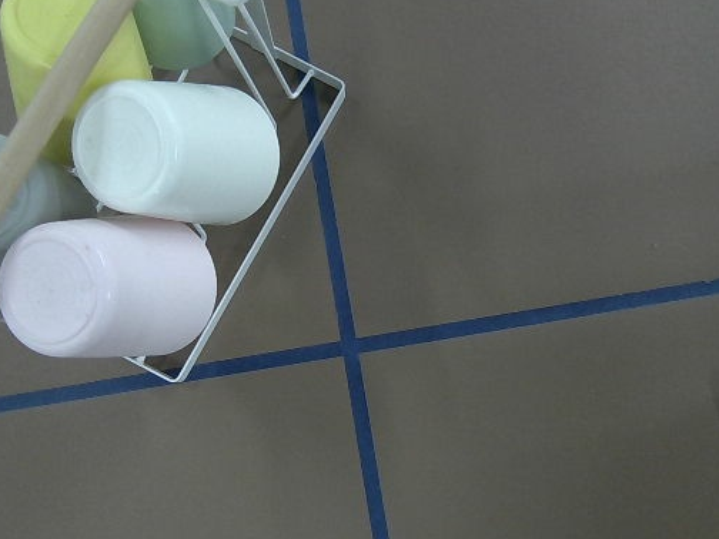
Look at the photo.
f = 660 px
i need the depth for pixel <651, 200>
A. 22.5 centimeters B. 11.5 centimeters C. 5.9 centimeters D. 44.1 centimeters
Answer: D
Estimate, in the real 3D scene, the distance from pixel <189, 268> to pixel <651, 200>.
A. 49.8 centimeters B. 18.3 centimeters C. 30.2 centimeters D. 11.1 centimeters
Answer: C
What's the distance from my viewpoint to pixel <411, 294>?
A. 68.9 centimeters B. 43.2 centimeters
Answer: B
what is distance of pixel <29, 66> to the camera
A. 18.0 centimeters B. 29.2 centimeters
Answer: B
Pixel <704, 244> is how far from the camera?
A. 43.5 centimeters B. 68.7 centimeters
Answer: A
